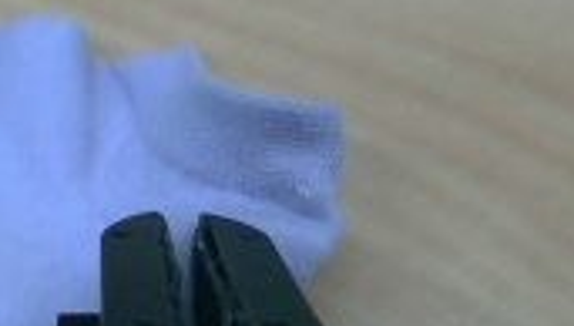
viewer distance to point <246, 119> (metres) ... 0.124
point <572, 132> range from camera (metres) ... 0.157
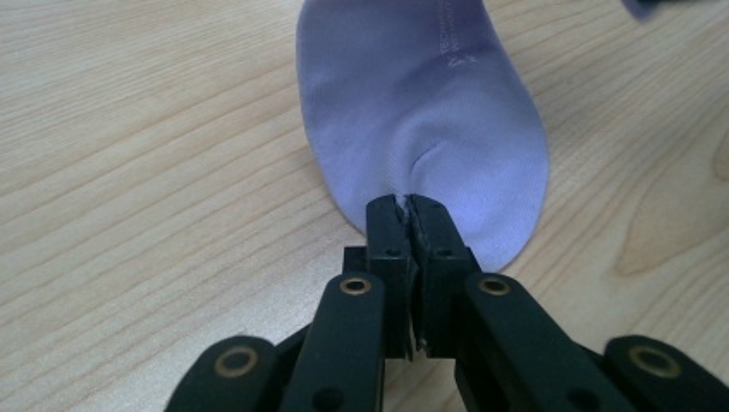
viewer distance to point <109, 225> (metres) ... 0.117
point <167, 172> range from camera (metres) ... 0.125
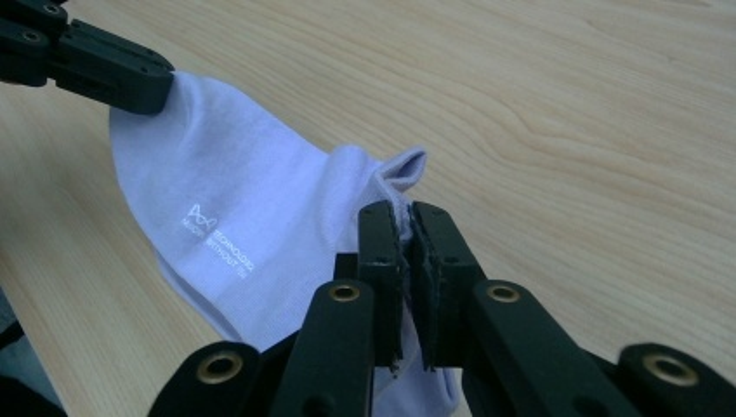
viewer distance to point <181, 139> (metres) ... 0.169
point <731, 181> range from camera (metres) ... 0.176
